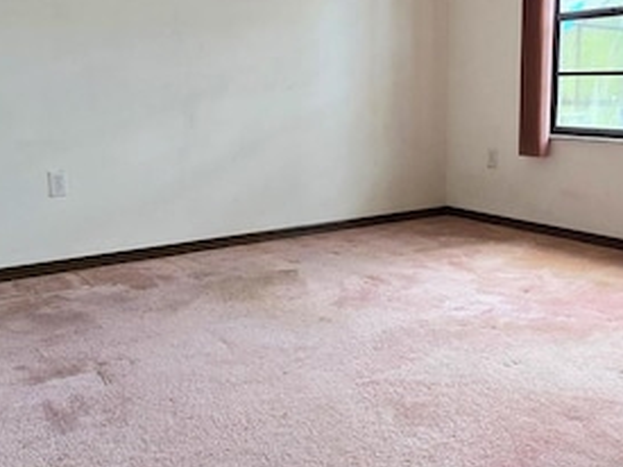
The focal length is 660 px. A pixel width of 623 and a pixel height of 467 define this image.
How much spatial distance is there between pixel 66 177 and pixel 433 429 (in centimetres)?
239

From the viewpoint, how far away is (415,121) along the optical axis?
14.6 ft

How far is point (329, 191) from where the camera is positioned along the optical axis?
13.8ft

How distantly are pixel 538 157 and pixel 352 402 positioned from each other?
8.37ft

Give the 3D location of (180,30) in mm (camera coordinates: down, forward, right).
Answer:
(-1058, 3576, -654)

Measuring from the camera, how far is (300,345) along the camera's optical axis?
2.37 meters

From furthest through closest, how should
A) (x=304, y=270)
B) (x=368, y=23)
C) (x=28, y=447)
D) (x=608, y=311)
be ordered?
(x=368, y=23)
(x=304, y=270)
(x=608, y=311)
(x=28, y=447)

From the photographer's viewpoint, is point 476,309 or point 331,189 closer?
point 476,309

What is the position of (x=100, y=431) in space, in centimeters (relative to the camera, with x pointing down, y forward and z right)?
(51, 186, -53)

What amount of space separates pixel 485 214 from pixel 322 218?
113 centimetres

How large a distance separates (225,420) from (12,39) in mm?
2199

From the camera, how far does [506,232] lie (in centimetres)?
405

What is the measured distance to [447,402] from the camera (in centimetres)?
186

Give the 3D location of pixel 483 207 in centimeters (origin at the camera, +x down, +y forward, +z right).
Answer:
(-18, 442, 120)

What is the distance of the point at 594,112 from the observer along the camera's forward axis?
3.66 meters

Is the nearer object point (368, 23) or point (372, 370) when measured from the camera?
point (372, 370)

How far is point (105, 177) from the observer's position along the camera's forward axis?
3.53 m

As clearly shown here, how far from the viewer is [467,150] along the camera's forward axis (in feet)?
14.6

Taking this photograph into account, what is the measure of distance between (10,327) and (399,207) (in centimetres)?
254

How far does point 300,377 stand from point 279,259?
59.3 inches

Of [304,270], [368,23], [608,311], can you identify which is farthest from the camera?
[368,23]

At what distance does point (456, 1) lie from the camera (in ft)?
14.2
